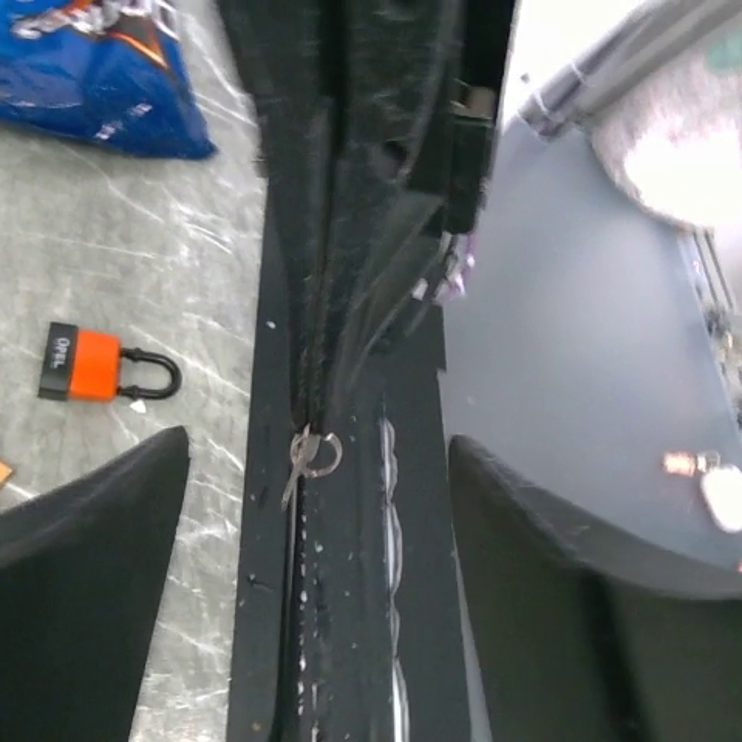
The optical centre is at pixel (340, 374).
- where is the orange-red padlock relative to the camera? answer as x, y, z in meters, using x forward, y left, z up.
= 0.358, 0.154, 0.003
